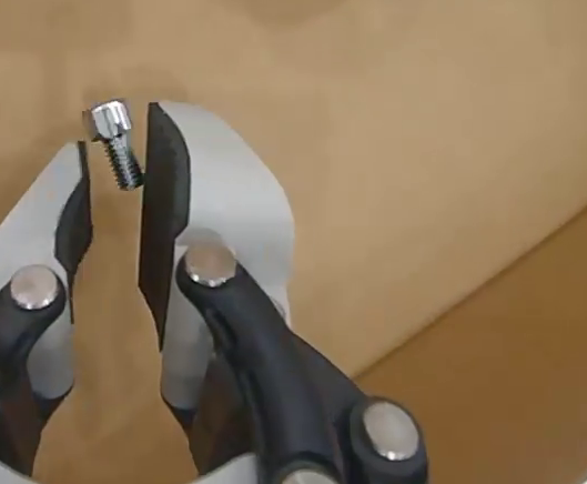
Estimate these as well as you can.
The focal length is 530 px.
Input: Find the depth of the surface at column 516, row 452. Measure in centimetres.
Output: 17 cm
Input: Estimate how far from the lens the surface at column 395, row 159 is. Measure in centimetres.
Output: 19 cm
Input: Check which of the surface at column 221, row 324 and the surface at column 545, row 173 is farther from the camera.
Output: the surface at column 545, row 173
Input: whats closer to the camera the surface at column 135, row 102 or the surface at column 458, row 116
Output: the surface at column 135, row 102
